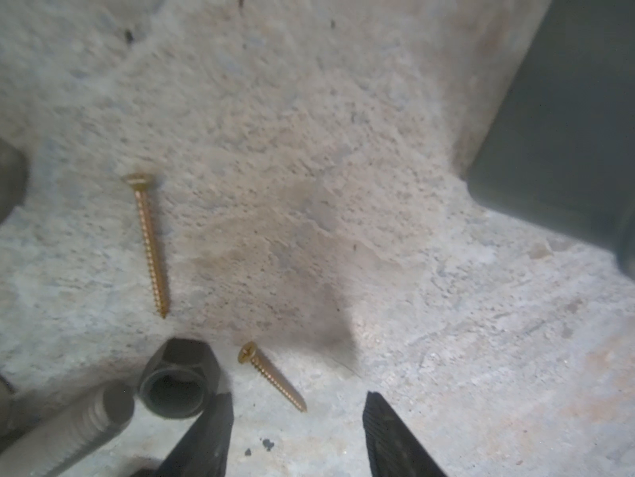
[request] How far away from the viewer does the black hex nut near (x=180, y=375) sit? A rough figure will do.
[reply] Approximately 8 centimetres
[request] the black hex nut near (x=180, y=375), width
A rough figure will do.
[reply] Approximately 2 centimetres
[request] dist the brass screw near (x=141, y=181) to the black hex nut near (x=180, y=375)? A rough figure will do.
[reply] Approximately 5 centimetres
